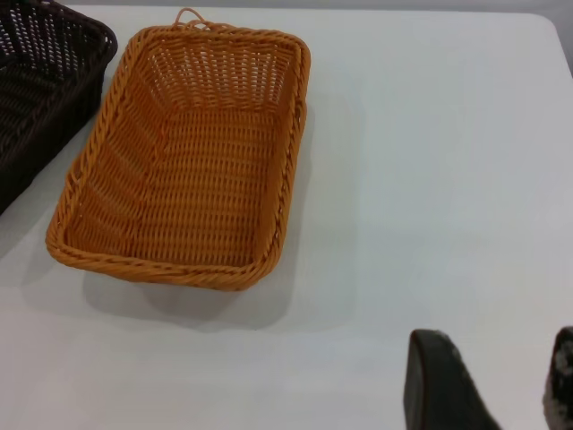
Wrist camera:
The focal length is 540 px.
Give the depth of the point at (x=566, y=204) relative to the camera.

I'd estimate 56.7 centimeters.

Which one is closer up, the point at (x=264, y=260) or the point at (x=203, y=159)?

The point at (x=264, y=260) is the nearer one.

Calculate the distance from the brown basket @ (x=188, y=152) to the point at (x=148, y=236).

approx 11.3 centimeters

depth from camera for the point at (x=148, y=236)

It's about 53.2 centimeters away.

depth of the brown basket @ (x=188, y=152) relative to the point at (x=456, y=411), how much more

Just about 50.3 centimeters.

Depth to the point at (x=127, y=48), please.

Roughly 57.5 centimeters.

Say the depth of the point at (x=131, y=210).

It's 54.1 centimeters away.

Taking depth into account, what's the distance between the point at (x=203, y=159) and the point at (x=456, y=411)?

Somewhere around 51.9 centimeters.

